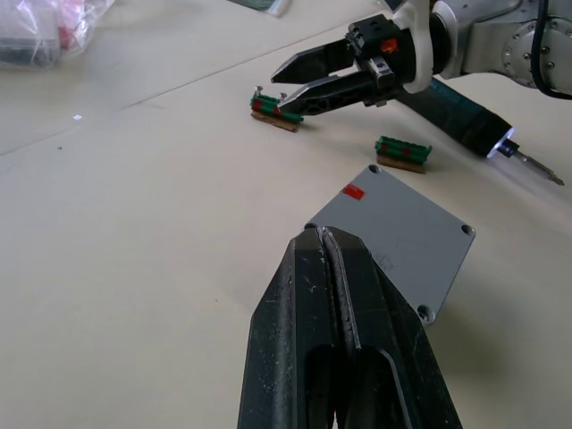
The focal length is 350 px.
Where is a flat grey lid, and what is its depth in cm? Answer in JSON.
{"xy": [402, 234], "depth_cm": 18.5}
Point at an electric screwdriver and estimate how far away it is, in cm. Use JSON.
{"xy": [458, 113], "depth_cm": 35.3}
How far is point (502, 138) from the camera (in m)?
0.34
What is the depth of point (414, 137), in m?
0.35
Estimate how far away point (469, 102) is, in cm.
35.0
